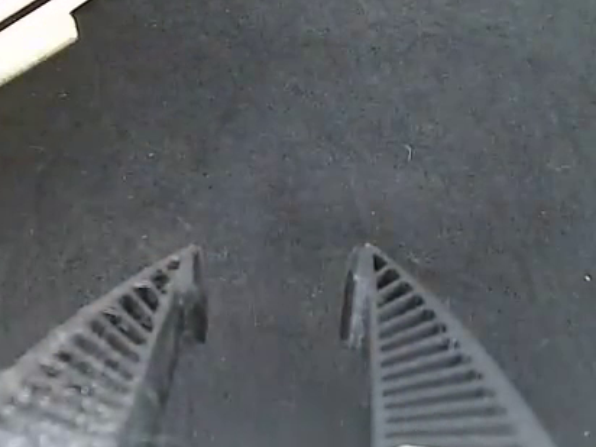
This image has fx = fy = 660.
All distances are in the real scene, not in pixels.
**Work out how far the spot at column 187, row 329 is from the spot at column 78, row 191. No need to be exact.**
About 7 cm, straight-line.

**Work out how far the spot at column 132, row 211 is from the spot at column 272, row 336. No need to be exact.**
About 5 cm, straight-line.

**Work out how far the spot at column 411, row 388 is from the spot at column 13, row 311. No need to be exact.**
About 11 cm, straight-line.

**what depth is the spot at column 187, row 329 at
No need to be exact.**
The spot at column 187, row 329 sits about 13 cm away.

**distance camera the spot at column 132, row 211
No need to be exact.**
17 cm or so.

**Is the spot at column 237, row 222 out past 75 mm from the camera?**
yes

